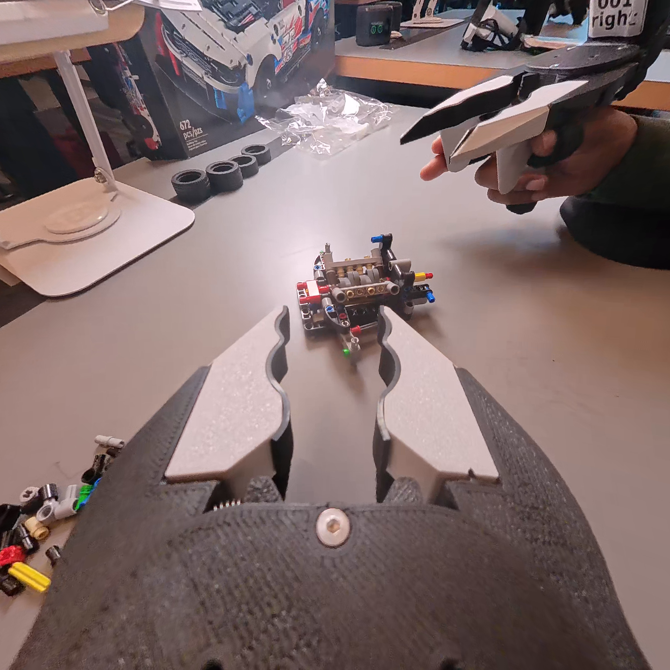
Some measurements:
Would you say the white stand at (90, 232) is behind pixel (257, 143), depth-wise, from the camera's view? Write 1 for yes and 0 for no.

0

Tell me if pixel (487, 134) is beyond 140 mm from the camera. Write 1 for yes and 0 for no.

1

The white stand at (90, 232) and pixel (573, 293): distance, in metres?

About 0.482 m.

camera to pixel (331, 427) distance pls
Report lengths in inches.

Estimated at 7.0 in.

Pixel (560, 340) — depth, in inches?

8.5 in from the camera.

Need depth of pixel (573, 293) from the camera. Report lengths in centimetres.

Roughly 24.6 cm.

